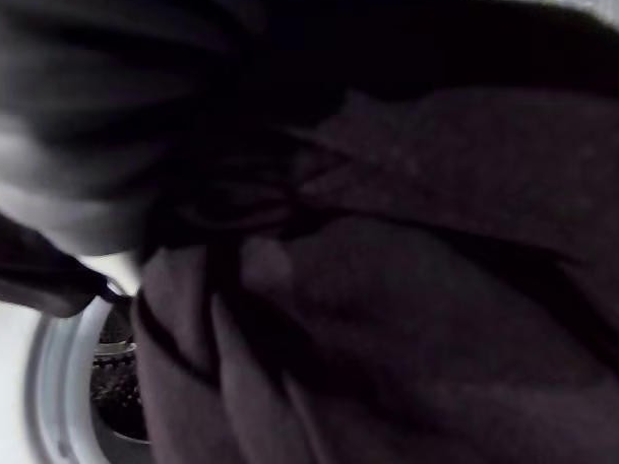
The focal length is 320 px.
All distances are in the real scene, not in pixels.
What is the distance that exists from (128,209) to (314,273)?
47 millimetres

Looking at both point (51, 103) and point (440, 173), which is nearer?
point (51, 103)

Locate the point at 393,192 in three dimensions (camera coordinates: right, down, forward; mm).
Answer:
(21, -10, 81)

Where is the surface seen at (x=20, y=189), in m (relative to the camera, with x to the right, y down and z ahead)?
(-0.060, -0.009, 0.064)

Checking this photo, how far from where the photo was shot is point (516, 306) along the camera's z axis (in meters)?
0.070

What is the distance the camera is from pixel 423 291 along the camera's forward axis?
74mm

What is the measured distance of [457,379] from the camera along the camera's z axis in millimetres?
78

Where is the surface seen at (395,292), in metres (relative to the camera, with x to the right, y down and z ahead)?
(0.020, 0.014, 0.075)

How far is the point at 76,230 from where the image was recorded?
7.5 cm

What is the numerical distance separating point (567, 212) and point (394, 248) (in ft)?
0.117

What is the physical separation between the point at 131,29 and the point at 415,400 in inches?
3.58

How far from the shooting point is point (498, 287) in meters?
0.072

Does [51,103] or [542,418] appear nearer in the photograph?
[51,103]

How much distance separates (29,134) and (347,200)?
0.214ft

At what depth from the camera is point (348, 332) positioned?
2.91 inches

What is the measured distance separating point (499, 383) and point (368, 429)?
0.113ft

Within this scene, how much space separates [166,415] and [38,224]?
5.4 centimetres

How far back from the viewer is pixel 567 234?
0.234 feet

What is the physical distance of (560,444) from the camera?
0.072 metres

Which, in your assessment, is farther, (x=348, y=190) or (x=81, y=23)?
(x=348, y=190)

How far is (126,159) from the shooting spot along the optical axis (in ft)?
0.218
